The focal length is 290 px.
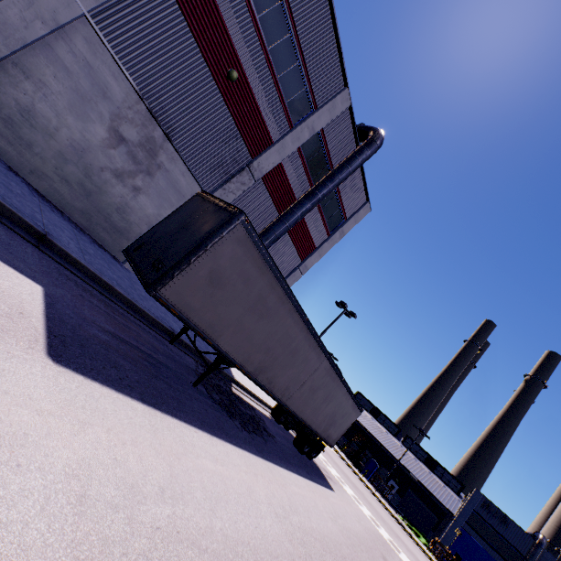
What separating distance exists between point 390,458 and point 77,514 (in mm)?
61132

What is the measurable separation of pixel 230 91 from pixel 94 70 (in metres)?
5.07

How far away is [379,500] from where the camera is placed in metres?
33.7

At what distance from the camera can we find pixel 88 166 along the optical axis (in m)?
10.9

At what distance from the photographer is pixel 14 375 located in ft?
10.9

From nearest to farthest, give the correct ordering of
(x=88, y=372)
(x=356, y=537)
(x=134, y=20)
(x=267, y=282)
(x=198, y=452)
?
(x=88, y=372), (x=198, y=452), (x=267, y=282), (x=134, y=20), (x=356, y=537)

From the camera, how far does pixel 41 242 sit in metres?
7.18

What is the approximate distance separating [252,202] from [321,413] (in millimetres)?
11326

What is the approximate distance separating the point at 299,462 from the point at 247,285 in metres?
9.48

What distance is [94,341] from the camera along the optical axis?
562 cm

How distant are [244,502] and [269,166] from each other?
14.0 meters

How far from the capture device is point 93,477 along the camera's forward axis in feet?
10.4

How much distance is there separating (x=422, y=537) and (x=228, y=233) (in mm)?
49634

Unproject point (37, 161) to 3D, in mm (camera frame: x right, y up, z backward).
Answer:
(-8239, 4042, -9973)

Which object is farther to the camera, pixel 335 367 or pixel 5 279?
pixel 335 367

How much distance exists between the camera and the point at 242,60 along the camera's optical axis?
40.6 feet

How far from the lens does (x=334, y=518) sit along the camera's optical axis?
34.2 ft

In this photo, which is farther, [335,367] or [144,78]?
[335,367]

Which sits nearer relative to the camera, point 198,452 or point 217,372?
point 198,452

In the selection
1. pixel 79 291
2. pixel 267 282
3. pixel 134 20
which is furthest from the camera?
pixel 134 20

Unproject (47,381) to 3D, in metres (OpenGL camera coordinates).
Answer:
(-2.90, -1.25, -3.71)

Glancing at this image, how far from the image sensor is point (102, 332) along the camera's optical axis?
626 centimetres

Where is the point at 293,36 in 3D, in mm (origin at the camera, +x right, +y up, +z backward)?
(593, 11153, -13142)
